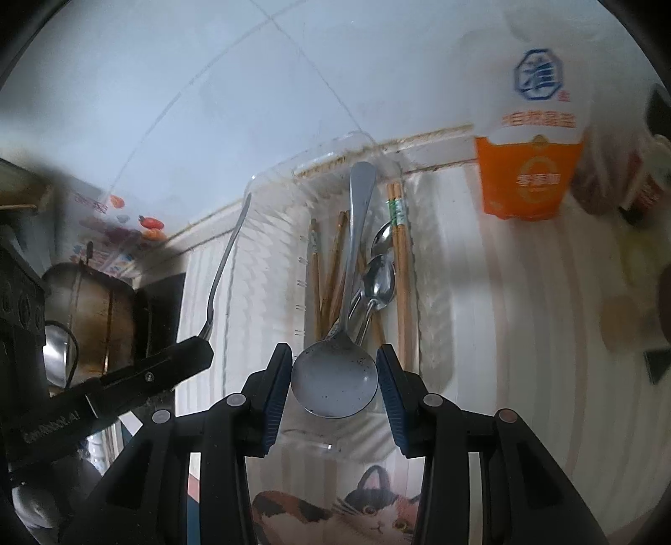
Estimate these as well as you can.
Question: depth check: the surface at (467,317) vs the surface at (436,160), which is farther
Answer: The surface at (436,160).

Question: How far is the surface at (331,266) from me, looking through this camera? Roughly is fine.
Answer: ~286 millimetres.

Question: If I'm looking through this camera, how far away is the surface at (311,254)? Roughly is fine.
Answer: ~306 millimetres.

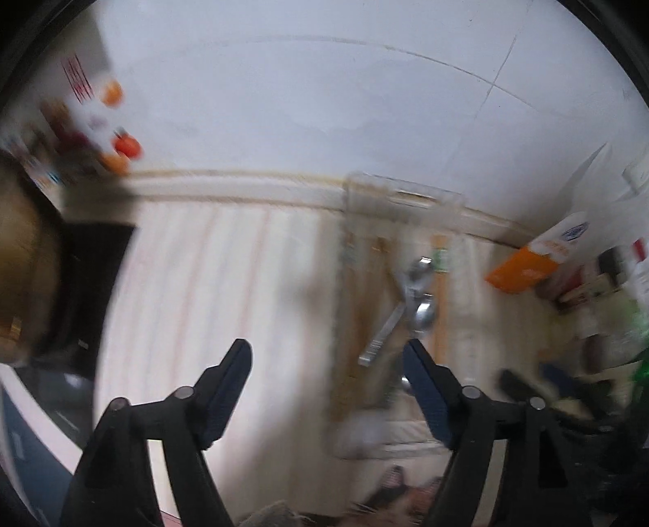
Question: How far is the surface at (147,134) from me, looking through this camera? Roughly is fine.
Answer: ~240 millimetres.

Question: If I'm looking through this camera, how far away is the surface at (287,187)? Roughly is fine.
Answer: ~316 millimetres.

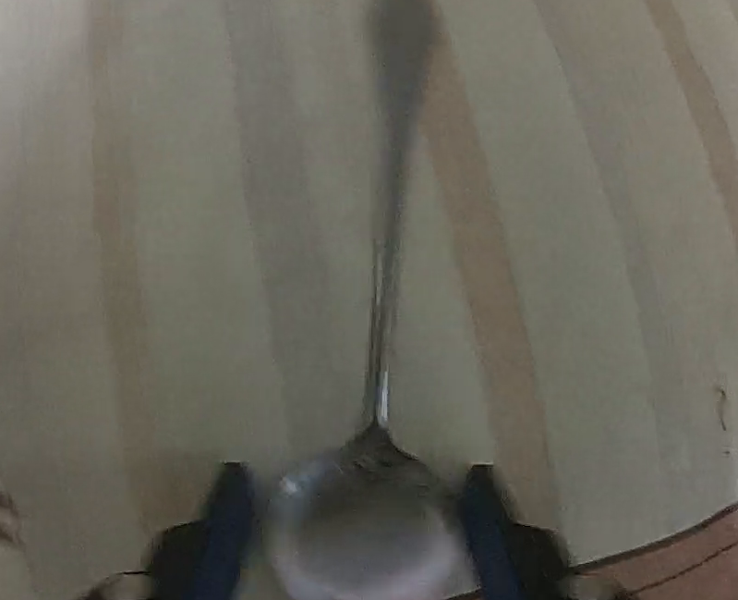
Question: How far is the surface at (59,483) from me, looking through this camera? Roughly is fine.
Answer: ~126 millimetres.

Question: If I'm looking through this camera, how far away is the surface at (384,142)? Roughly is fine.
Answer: ~140 millimetres.

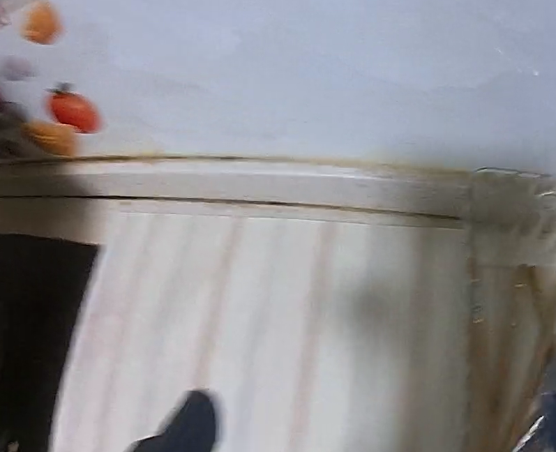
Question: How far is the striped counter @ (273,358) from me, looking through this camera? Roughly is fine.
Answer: ~300 millimetres.

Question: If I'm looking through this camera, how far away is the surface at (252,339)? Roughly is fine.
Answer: ~310 millimetres.

